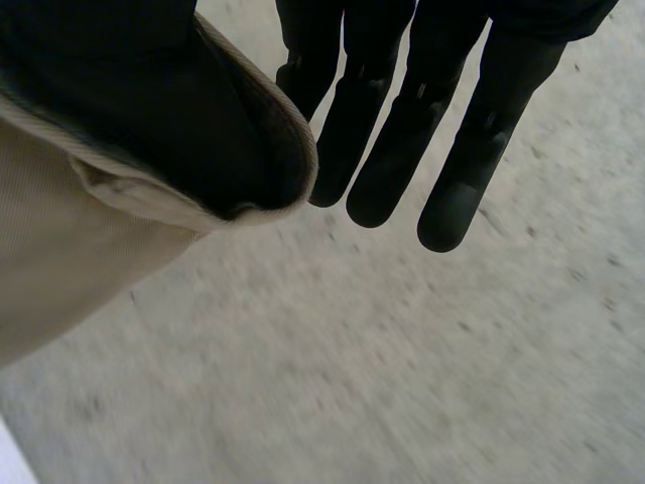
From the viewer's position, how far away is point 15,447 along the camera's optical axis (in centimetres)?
38.7

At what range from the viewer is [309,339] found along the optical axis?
1.528ft

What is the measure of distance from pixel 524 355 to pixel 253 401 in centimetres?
30.9

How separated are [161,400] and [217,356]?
72 millimetres

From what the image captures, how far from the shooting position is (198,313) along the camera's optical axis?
0.449 m

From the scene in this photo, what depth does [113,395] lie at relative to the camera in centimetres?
41.7

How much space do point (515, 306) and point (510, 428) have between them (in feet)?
0.442

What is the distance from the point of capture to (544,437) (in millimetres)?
433

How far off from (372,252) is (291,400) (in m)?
0.193

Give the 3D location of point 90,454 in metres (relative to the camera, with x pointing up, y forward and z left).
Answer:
(-0.219, 0.399, 0.232)

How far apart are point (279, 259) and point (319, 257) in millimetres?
48

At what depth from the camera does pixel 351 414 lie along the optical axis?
453mm

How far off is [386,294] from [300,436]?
0.185 metres

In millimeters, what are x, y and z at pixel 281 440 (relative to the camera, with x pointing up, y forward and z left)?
(-221, 433, 41)

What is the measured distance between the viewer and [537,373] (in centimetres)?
44.3

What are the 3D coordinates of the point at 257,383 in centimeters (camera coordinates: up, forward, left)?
(-16.2, 44.2, 6.8)

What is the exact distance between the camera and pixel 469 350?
450 millimetres

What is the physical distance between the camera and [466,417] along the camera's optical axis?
44.2 centimetres
